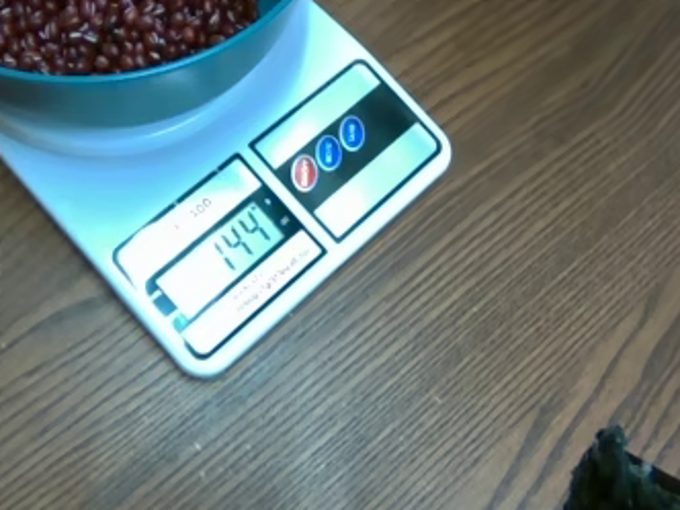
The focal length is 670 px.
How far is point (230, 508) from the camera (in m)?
0.251
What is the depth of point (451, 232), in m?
0.295
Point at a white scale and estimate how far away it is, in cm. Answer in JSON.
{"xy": [220, 201], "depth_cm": 27.1}
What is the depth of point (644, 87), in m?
0.328
